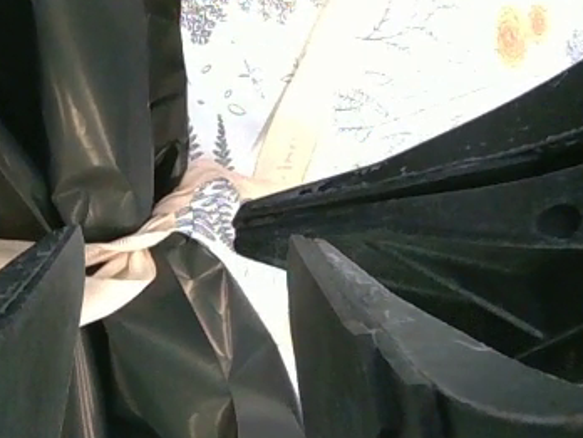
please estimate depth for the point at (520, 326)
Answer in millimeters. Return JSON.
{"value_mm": 184}
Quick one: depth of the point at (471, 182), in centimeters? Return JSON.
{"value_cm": 16.8}
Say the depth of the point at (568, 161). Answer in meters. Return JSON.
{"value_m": 0.160}
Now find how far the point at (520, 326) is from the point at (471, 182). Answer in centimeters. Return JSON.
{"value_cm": 4.0}
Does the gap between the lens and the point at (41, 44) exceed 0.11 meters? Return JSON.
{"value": true}
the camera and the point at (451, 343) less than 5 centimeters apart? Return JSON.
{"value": false}
